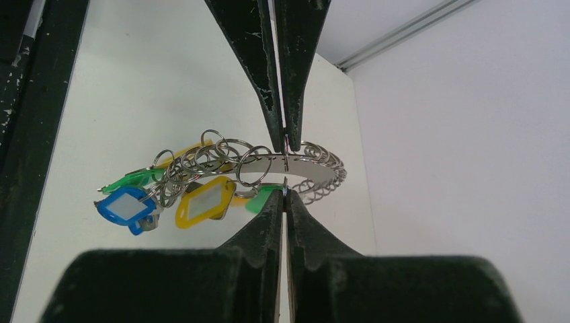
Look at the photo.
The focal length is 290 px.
The distance from the camera to the point at x=57, y=56 comes out to 34.7 centimeters.
Relative to the camera, the point at x=413, y=143 sits at a depth of 75.0 centimeters.
The depth of the point at x=189, y=13 is 50.6 centimeters.
The point at x=44, y=302 appears at a camera distance of 27.5 centimeters.
